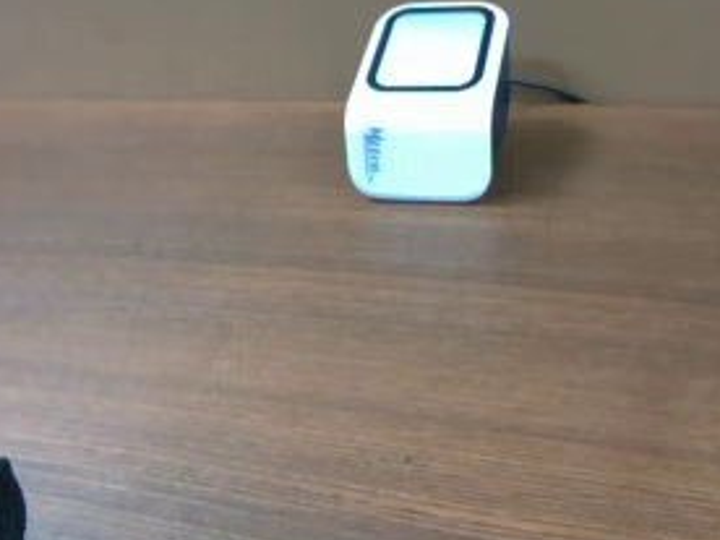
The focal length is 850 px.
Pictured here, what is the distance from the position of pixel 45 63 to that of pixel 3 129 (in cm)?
7.3

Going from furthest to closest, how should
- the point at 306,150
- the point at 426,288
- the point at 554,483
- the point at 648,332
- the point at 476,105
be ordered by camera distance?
the point at 306,150 > the point at 476,105 > the point at 426,288 > the point at 648,332 > the point at 554,483

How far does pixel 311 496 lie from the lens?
336mm

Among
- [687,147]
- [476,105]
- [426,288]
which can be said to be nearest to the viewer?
[426,288]

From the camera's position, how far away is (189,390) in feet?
1.32

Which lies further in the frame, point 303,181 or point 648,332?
point 303,181

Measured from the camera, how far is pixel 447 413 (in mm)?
363

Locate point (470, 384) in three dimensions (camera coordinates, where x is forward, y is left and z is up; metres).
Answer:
(0.377, -0.050, -0.050)

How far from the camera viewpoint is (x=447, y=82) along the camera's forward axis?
504 mm

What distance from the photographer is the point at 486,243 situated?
0.47 m

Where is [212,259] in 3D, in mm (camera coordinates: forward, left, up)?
(501, 84, 7)

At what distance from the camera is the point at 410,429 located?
35.9cm

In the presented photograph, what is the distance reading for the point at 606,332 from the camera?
392 mm

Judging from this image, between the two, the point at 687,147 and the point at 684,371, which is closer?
the point at 684,371

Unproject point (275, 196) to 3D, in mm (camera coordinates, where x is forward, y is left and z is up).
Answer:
(559, 54, 48)

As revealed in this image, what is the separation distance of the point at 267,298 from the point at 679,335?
8.27 inches

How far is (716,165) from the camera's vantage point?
0.51 m

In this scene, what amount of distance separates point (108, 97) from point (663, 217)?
508mm

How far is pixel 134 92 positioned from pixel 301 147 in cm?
21.3

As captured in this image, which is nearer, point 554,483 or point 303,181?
point 554,483

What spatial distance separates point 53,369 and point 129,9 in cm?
38.0

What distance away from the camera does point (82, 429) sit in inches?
15.40

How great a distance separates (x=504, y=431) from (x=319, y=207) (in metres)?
0.23
